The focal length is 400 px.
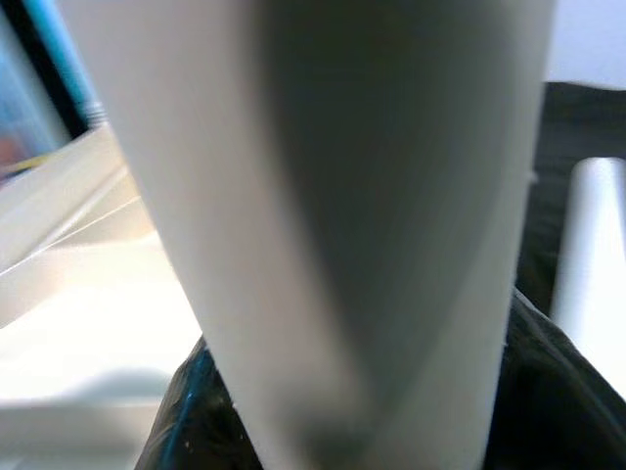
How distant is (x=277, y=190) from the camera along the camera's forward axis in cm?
4.7

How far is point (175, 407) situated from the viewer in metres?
0.061

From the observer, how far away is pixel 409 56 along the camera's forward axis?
4.3 centimetres

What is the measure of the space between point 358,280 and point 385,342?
1.1 cm

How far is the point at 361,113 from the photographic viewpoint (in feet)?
0.144

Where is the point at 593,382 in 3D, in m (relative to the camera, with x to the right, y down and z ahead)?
(0.042, 0.023, 0.060)

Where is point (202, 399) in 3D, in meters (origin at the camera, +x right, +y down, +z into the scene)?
(-0.017, 0.027, 0.063)

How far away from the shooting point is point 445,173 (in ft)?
0.163

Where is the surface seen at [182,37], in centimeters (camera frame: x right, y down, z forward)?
(-1.4, -2.1, 4.3)

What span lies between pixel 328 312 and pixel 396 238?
0.013 meters

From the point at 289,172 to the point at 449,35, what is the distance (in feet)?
0.078

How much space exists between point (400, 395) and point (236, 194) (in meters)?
0.038

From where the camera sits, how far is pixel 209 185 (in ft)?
0.162

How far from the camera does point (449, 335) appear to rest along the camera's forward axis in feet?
0.190

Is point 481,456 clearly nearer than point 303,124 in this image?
No

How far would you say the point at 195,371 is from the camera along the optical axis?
65 mm

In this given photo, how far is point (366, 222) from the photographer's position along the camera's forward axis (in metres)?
0.048

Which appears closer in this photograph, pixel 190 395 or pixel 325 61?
pixel 325 61

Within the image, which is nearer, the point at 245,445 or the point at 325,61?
the point at 325,61
